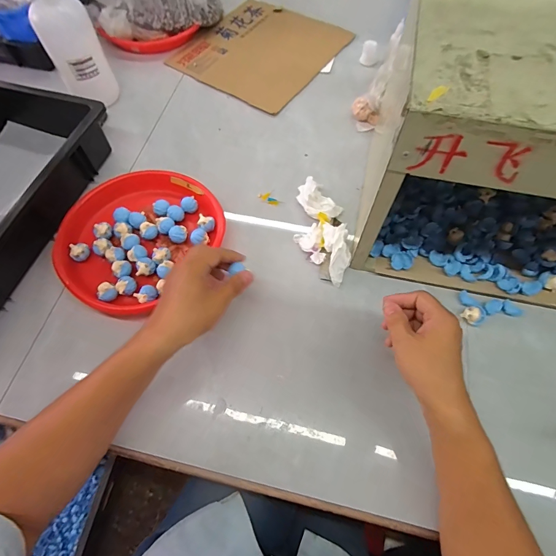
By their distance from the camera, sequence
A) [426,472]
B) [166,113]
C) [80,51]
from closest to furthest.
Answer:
[426,472] → [80,51] → [166,113]

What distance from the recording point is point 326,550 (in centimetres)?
50.0

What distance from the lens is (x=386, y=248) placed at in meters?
0.524

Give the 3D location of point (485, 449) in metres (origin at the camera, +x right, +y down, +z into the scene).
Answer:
(0.192, 0.159, 0.319)

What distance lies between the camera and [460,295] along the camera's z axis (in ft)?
1.671

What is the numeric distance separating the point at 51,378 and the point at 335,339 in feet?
1.298

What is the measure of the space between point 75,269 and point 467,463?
567 mm

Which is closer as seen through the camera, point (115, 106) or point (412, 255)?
point (412, 255)

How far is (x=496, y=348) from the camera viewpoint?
471 mm

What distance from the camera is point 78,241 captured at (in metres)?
0.554

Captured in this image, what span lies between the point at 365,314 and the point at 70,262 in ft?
1.495

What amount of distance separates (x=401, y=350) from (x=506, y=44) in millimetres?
316

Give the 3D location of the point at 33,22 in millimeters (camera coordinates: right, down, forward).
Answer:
(-407, -425, 573)

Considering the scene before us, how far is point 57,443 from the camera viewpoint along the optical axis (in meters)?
0.346

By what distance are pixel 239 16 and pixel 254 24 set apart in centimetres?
4.6

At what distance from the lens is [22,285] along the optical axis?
20.81 inches

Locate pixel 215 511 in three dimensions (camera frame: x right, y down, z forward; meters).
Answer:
(-0.087, 0.325, 0.479)

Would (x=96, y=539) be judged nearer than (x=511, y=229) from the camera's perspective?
No

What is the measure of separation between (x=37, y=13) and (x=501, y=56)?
689 mm

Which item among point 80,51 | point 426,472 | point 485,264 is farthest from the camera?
point 80,51

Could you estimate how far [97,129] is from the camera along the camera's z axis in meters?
0.616

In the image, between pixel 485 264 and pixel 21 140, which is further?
pixel 21 140

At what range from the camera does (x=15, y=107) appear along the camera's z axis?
672 mm
